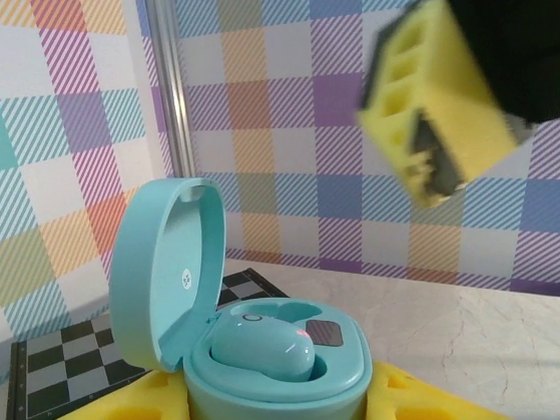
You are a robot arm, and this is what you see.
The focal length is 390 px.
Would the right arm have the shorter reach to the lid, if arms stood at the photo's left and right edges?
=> no
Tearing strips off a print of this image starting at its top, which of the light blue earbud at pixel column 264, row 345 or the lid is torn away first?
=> the lid
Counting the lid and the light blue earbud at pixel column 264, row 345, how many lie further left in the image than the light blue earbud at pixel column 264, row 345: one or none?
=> one
